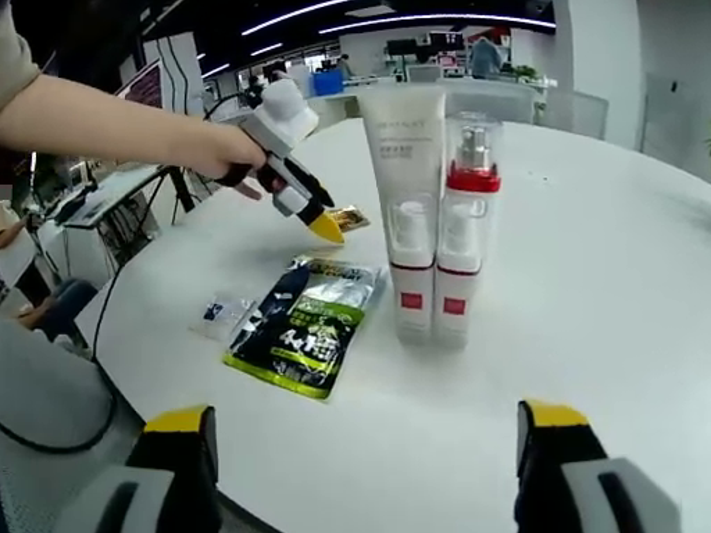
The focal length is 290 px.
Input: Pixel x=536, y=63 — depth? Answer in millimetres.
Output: about 3405 millimetres
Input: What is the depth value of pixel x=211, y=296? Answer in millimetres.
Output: about 325 millimetres
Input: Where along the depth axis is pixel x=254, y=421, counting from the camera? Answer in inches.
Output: about 7.6 inches
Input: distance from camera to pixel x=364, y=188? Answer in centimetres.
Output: about 49.2 centimetres
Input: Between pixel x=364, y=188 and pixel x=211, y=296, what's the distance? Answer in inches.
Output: about 12.0 inches
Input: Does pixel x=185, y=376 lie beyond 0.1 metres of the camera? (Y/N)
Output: Y
